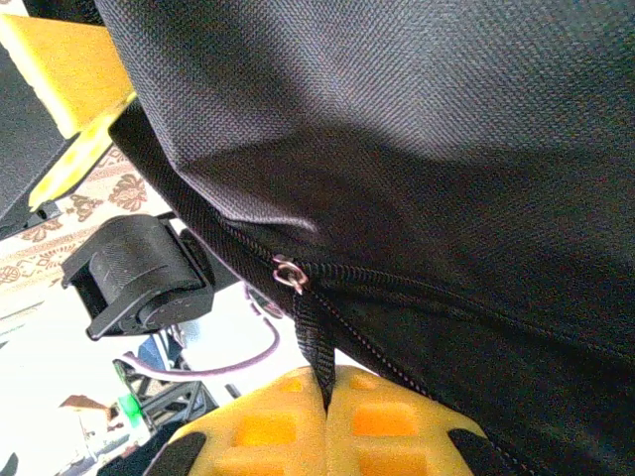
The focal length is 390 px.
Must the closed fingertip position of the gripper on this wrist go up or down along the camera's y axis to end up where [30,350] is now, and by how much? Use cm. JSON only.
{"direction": "down", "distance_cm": 4.7}

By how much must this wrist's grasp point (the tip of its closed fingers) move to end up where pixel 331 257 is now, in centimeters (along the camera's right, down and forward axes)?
(0.2, -3.0, 2.4)

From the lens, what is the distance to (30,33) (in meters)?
0.104

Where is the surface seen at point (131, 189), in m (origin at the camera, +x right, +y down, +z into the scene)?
(-0.295, -0.075, 0.601)

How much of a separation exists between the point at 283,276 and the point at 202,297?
0.682ft

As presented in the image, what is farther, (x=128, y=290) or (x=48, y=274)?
(x=48, y=274)

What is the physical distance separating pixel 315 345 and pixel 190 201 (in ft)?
0.219

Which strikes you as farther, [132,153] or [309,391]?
[132,153]

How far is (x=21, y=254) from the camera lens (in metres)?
0.542

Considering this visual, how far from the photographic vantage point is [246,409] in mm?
71

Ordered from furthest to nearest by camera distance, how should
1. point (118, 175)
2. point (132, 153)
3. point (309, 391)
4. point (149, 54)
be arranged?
point (118, 175), point (132, 153), point (149, 54), point (309, 391)

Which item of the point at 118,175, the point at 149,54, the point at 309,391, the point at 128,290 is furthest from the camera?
the point at 118,175

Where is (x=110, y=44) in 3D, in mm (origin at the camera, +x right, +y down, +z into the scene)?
(-66, -61, 120)

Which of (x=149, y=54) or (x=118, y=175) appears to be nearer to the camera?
(x=149, y=54)

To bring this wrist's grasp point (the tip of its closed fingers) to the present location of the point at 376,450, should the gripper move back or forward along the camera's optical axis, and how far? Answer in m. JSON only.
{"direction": "back", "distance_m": 0.035}

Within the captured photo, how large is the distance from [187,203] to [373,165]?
2.44 inches

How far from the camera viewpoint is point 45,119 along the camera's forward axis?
0.110 m

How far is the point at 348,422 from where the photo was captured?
65mm

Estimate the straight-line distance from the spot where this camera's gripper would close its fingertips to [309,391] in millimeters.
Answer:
18

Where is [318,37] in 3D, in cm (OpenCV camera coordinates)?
(0.0, -5.3, 10.1)

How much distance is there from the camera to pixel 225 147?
0.372ft

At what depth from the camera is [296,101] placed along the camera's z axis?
11.1 cm

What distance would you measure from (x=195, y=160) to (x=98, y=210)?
0.557 meters

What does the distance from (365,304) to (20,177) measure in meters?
0.107

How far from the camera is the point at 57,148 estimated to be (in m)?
0.112

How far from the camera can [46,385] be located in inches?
11.25

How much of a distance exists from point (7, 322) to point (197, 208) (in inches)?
24.44
